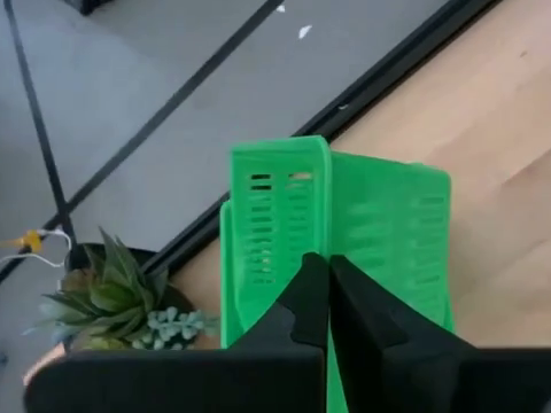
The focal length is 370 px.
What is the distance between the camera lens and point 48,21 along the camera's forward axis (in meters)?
2.313

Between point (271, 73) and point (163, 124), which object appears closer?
point (271, 73)

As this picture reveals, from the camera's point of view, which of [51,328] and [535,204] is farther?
[51,328]

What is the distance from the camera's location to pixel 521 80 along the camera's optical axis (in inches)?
9.95

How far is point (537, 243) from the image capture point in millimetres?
229

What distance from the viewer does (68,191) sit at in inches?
72.79

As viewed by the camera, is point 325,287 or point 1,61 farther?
point 1,61

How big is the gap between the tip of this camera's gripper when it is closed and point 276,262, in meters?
0.061

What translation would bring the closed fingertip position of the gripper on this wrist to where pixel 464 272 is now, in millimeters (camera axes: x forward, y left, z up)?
(137, -113, -25)

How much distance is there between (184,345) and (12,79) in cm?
276.2

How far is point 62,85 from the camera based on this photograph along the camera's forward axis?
6.857ft

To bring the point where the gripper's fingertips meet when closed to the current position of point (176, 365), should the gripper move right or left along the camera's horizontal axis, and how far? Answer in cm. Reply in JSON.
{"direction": "left", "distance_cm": 2.6}

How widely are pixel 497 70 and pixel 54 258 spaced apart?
78.15 inches

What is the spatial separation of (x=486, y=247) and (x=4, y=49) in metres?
3.141

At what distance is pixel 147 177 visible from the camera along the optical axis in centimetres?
155.8

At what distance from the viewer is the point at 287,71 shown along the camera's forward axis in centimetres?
125.4

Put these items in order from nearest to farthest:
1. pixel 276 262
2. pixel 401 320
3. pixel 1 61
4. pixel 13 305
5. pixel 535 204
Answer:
pixel 401 320
pixel 276 262
pixel 535 204
pixel 13 305
pixel 1 61

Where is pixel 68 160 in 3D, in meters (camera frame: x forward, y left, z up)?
(1.910, 1.032, 0.232)

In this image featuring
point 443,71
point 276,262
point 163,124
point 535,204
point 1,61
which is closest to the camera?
point 276,262

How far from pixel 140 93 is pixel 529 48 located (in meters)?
1.724

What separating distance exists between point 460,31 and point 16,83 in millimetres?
2770

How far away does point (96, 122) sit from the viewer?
1858 mm

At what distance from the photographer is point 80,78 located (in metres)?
2.014

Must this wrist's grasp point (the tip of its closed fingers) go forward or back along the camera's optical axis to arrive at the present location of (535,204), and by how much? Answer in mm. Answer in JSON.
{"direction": "forward", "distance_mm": 125}

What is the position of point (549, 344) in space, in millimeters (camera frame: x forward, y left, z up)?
(216, -168, -85)

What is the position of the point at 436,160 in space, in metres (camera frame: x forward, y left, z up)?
(0.270, -0.120, 0.035)

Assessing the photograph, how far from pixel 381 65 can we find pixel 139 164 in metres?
1.470
